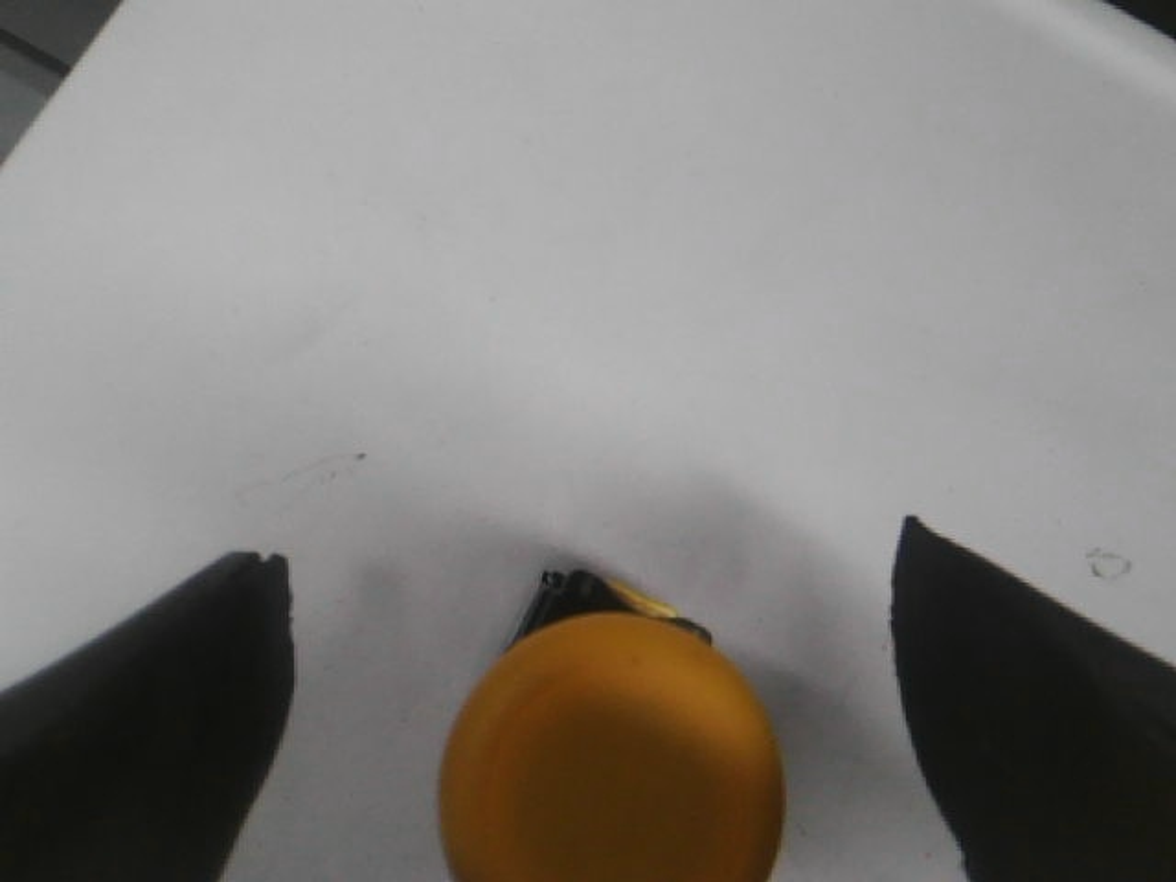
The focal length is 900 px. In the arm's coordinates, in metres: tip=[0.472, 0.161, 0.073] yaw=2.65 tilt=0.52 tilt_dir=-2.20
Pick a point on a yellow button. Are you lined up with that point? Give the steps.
Yellow button: pixel (614, 754)
Where the gripper would land: (586, 661)
Error right in the image ≈ 0.002 m
Error up in the image ≈ -0.007 m
Image right, in the arm's axes = (cos(yaw), sin(yaw)) = (cos(2.65), sin(2.65)) = (-0.882, 0.472)
Image up, in the arm's axes = (-sin(yaw), cos(yaw)) = (-0.472, -0.882)
Move = error right · image right + error up · image up = 0.002 · (-0.882, 0.472) + (-0.007) · (-0.472, -0.882) = (0.002, 0.007) m
Goal = tip + move = (0.472, 0.161) + (0.002, 0.007) = (0.474, 0.168) m
Length of the move = √(0.002² + 0.007²) = 0.007 m
Lined up (within 0.02 m)? 0.007 < 0.02, so yes
